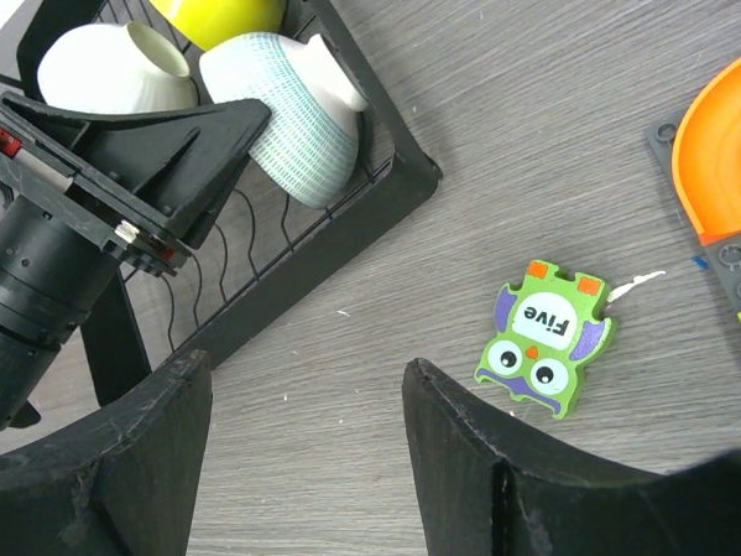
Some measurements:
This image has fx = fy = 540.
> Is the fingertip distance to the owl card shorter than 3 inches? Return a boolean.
False
